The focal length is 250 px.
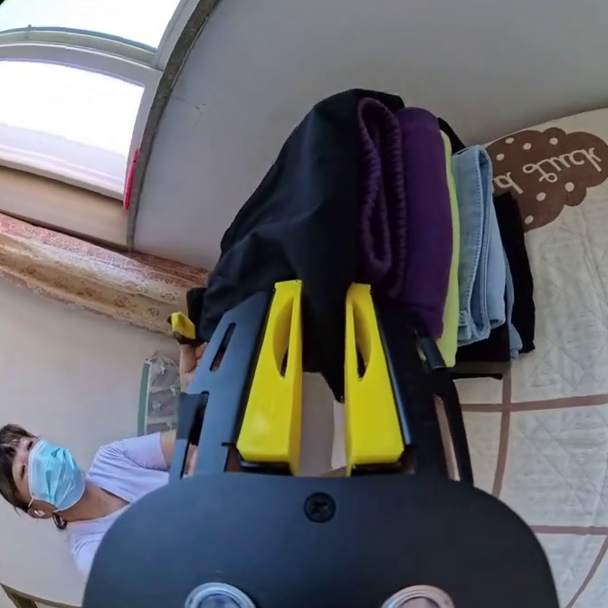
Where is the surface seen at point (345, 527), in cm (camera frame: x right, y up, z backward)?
(0.7, -4.5, -3.9)

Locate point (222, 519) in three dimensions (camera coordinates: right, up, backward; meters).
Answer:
(-0.019, -0.046, -0.041)

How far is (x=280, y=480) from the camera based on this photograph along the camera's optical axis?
0.156 feet

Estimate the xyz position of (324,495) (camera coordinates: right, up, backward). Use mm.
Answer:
(4, -41, -45)

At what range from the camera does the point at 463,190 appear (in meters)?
0.219

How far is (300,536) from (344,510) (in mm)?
11

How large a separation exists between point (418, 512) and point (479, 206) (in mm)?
265

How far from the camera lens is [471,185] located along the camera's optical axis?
211mm

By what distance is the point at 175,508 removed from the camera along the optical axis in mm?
42

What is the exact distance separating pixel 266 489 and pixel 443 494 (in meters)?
0.040

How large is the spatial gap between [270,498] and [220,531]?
0.045ft

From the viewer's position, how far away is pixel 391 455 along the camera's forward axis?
57mm

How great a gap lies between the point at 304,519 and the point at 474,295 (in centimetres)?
23.1

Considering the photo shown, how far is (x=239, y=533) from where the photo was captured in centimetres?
3.9

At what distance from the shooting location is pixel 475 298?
0.656 feet

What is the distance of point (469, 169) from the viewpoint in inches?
8.43

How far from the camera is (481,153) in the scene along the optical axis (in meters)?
0.210
